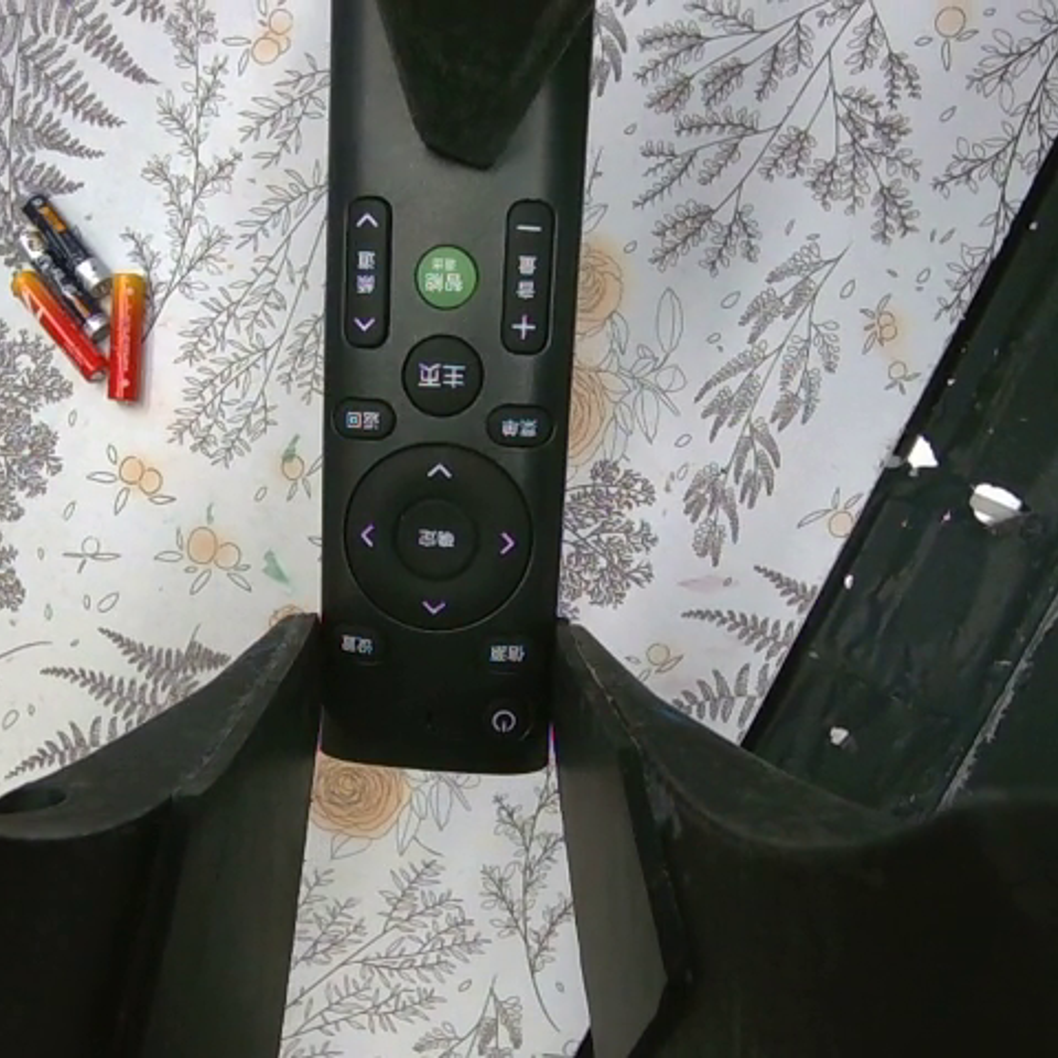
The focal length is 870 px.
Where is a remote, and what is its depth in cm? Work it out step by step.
Location: (450, 274)
Endpoints: (325, 383), (569, 391)
Apparent size = sqrt((569 - 325)^2 + (391 - 383)^2) = 244 px
Physical size: about 3.8 cm
Distance = focal length * physical size / apparent size = 870 * 3.8 / 244 = 13.5 cm
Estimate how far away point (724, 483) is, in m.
0.285
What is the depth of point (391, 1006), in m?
0.311
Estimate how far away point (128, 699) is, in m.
0.311
